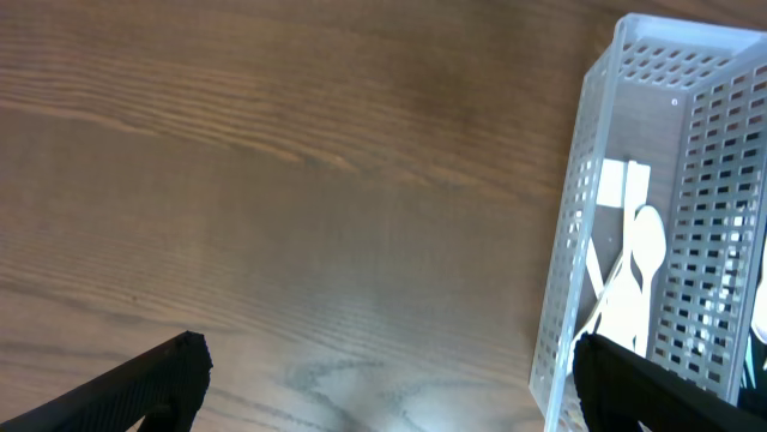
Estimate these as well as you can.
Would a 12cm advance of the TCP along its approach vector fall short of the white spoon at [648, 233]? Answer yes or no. yes
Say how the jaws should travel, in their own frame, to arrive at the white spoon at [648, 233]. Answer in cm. 25.1 to the right, 10.4 down and 25.3 forward
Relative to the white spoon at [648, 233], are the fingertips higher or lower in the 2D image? lower
